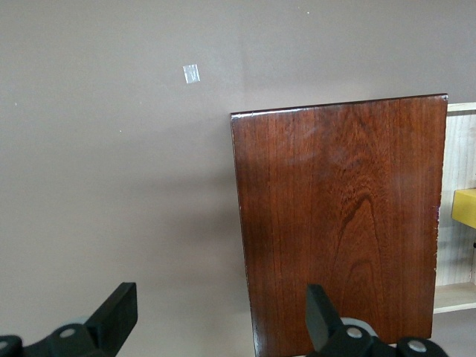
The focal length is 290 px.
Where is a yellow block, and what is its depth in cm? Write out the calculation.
Pixel: (465, 197)
Edge pixels: (464, 190), (464, 223)
Size in the image = 223 - 190 = 33 px
True size ≈ 5.3 cm
Distance from the camera = focal length × true size / size in the image = 290 × 5.3 / 33 = 46.6 cm
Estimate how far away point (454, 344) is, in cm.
67.2
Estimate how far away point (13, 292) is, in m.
0.58
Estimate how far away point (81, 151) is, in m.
0.53
